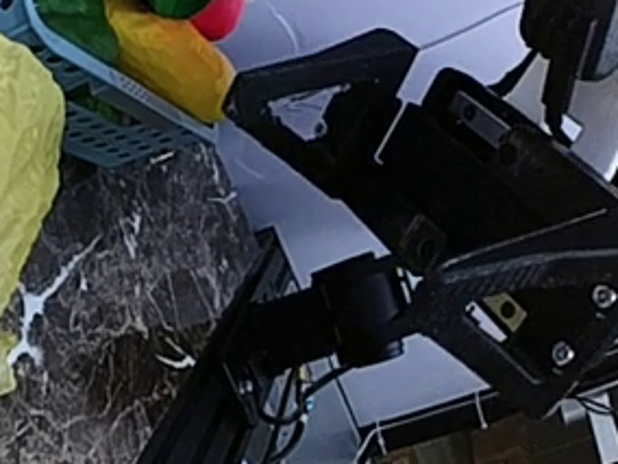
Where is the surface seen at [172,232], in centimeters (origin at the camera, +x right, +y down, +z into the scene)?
(-10.5, 0.0, 57.3)

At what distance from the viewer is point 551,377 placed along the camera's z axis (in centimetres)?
21.2

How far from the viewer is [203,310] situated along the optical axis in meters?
0.581

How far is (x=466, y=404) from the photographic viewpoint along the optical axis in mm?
885

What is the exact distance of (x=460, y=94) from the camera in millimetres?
276

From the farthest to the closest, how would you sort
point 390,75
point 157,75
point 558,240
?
point 157,75 > point 390,75 > point 558,240

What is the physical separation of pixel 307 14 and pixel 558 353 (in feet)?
2.059

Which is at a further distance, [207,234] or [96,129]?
[207,234]

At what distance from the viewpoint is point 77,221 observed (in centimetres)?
43.5

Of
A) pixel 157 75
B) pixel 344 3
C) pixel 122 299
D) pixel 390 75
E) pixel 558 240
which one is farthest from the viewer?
pixel 344 3

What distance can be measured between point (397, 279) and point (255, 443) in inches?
6.73

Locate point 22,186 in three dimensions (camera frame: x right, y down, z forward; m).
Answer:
(-0.086, -0.014, 0.213)

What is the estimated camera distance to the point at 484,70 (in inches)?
30.35

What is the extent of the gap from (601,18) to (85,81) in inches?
9.12

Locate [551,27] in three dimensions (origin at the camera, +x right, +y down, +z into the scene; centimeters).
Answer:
(8.3, -6.6, 23.6)

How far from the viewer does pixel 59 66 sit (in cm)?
31.4

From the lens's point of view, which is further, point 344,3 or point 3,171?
point 344,3

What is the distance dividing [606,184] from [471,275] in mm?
73

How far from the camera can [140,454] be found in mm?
414

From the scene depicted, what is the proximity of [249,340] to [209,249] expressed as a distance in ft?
0.280

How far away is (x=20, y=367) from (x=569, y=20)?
281 millimetres

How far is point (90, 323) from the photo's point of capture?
412mm

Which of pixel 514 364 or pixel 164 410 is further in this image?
pixel 164 410
